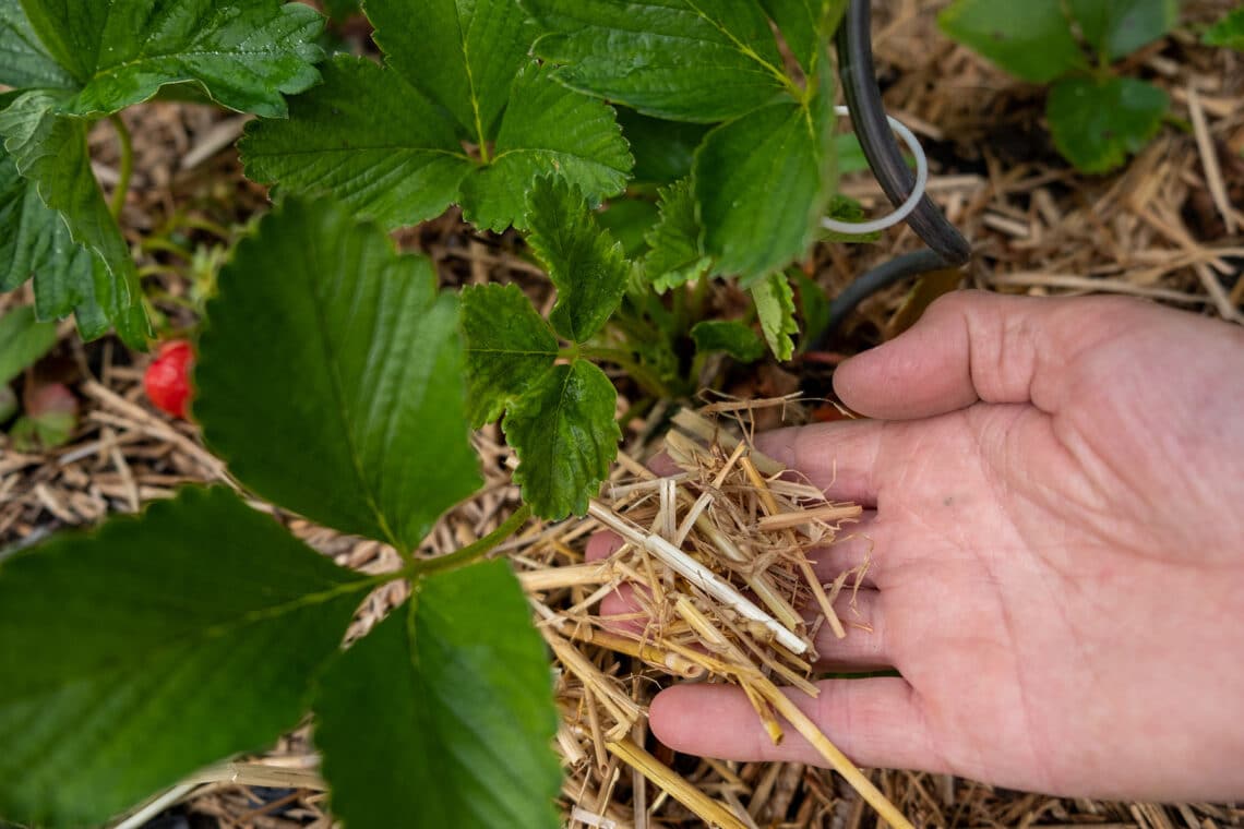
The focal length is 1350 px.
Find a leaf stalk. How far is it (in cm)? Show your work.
Location: (124, 166)
Edges: (118, 220), (120, 113)
Apparent size = √((120 − 118)² + (220 − 113)²) = 107 px
Physical size ≈ 2.5 cm
Distance = focal length × physical size ÷ apparent size = 1350 × 2.5 ÷ 107 = 31.5 cm
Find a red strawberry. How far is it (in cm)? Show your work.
Location: (170, 376)
Edges: (167, 411), (176, 339)
Apparent size = √((176 − 167)² + (411 − 339)²) = 73 px
Physical size ≈ 1.8 cm
Distance = focal length × physical size ÷ apparent size = 1350 × 1.8 ÷ 73 = 33.3 cm
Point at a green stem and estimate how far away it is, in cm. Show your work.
Location: (470, 549)
Edges: (411, 577), (530, 516)
Apparent size = √((530 − 411)² + (577 − 516)²) = 134 px
Physical size ≈ 2.4 cm
Distance = focal length × physical size ÷ apparent size = 1350 × 2.4 ÷ 134 = 24.2 cm
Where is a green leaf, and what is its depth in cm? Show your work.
Location: (428, 153)
Edges: (241, 142), (630, 157)
Apparent size = √((630 − 241)² + (157 − 142)²) = 389 px
Physical size ≈ 7.8 cm
Distance = focal length × physical size ÷ apparent size = 1350 × 7.8 ÷ 389 = 27.1 cm
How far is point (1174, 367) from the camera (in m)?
0.24
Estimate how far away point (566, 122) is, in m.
0.26
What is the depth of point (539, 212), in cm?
25.0
